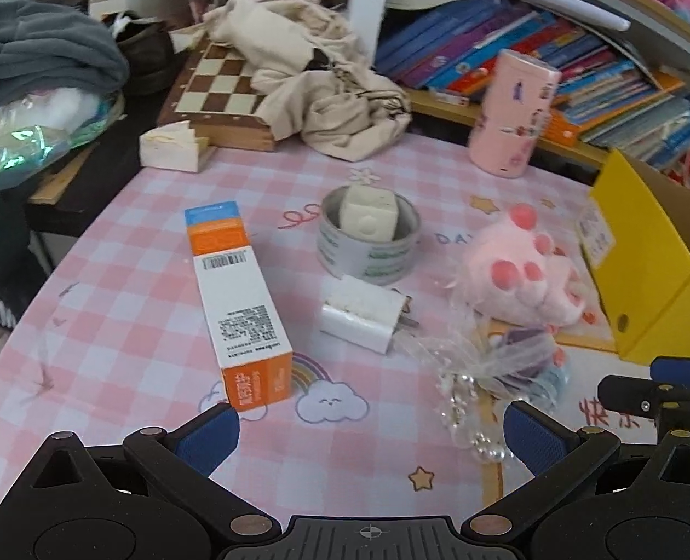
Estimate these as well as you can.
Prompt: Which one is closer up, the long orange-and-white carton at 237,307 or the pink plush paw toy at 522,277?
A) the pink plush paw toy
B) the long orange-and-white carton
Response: B

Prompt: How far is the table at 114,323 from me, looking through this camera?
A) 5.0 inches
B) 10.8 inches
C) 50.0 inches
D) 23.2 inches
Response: B

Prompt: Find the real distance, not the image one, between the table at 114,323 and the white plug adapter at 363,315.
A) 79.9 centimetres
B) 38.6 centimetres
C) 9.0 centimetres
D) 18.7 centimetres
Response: D

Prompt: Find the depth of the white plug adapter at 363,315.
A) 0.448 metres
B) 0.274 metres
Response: B

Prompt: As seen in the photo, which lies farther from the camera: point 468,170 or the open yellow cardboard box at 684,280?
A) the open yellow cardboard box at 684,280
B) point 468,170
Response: B

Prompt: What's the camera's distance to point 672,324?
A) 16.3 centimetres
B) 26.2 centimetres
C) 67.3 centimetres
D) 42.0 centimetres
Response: B

